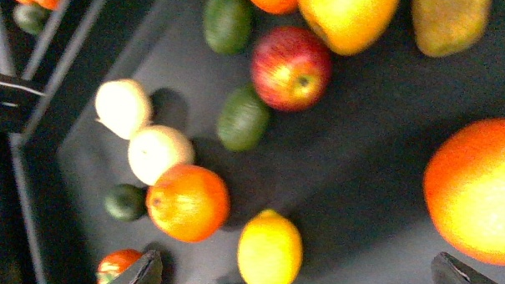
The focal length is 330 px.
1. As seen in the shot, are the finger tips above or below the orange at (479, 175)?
Below.
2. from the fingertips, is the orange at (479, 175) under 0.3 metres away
Yes.
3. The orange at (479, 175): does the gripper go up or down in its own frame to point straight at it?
Down.
